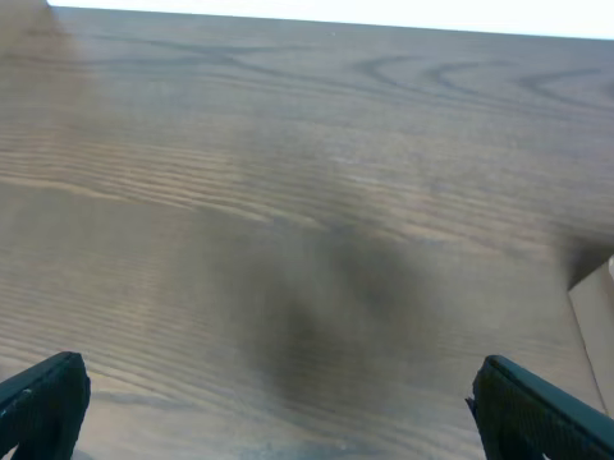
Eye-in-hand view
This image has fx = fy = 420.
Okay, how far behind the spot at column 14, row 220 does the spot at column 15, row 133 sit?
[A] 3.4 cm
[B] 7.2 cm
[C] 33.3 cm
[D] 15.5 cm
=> [B]
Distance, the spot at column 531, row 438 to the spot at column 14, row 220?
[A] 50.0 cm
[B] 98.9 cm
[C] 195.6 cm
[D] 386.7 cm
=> [A]
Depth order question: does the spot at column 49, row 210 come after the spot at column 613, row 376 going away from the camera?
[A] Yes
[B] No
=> [A]
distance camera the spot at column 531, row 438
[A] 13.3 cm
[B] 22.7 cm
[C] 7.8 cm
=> [C]
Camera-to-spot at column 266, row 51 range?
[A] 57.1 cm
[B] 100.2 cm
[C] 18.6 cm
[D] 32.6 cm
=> [A]
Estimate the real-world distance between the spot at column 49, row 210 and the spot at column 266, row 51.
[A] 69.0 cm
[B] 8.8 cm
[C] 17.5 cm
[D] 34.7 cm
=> [D]
